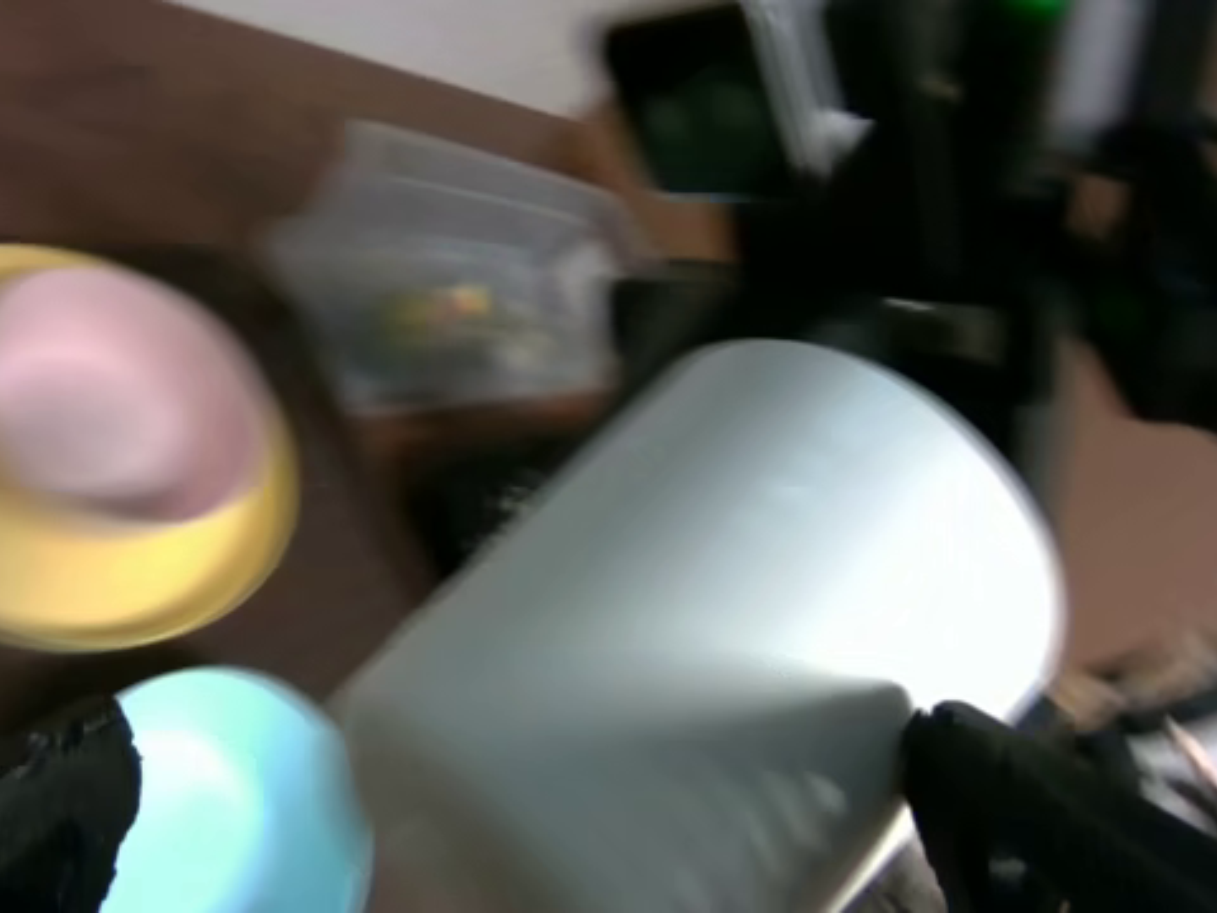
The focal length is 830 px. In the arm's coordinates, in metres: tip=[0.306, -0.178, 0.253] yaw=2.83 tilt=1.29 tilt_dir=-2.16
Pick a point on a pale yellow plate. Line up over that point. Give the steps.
Pale yellow plate: at (59, 582)
Going straight down, the gripper lands at: (504, 749)
Error right in the image: about -0.001 m
Error up in the image: about 0.135 m
Image right, in the arm's axes = (cos(yaw), sin(yaw)) = (cos(2.83), sin(2.83)) = (-0.952, 0.307)
Image up, in the arm's axes = (-sin(yaw), cos(yaw)) = (-0.307, -0.952)
Move = error right * image right + error up * image up = -0.001 * (-0.952, 0.307) + 0.135 * (-0.307, -0.952) = (-0.040, -0.129) m
Goal = tip + move = (0.306, -0.178) + (-0.040, -0.129) = (0.266, -0.307) m
Distance to move = sqrt((-0.040)^2 + (-0.129)^2) = 0.135 m
Already lined up (within 0.02 m)? 0.135 >= 0.02, so no
